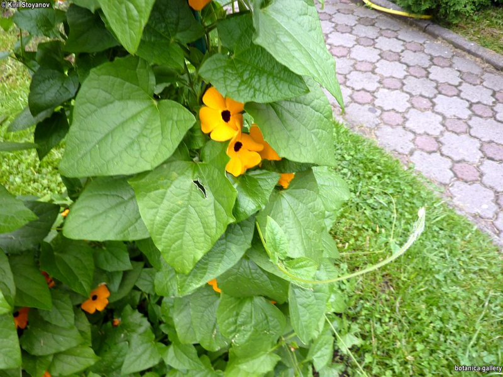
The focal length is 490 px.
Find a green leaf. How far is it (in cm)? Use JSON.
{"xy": [121, 122], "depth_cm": 40.5}
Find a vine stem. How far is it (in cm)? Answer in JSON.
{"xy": [375, 267], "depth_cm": 48.5}
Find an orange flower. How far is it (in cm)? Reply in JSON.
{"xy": [220, 115], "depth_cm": 44.4}
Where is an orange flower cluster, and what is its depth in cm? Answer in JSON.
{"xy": [231, 130], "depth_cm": 43.5}
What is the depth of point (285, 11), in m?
0.39
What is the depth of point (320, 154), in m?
0.46
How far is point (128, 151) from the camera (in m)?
0.40
